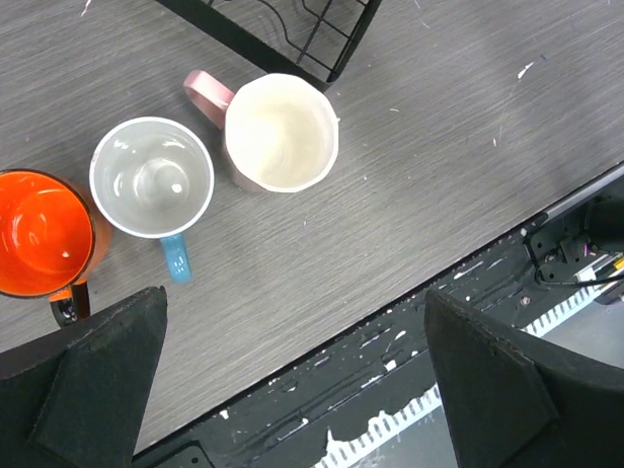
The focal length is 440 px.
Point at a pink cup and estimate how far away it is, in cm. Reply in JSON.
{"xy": [276, 119], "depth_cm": 32.8}
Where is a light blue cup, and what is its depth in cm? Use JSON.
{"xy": [151, 164], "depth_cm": 38.6}
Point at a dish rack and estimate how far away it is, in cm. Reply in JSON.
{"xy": [297, 35], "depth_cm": 40.2}
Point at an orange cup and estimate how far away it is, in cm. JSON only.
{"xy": [31, 238], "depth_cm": 36.7}
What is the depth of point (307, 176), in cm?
31.9
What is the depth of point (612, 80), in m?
0.518
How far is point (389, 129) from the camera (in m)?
0.450
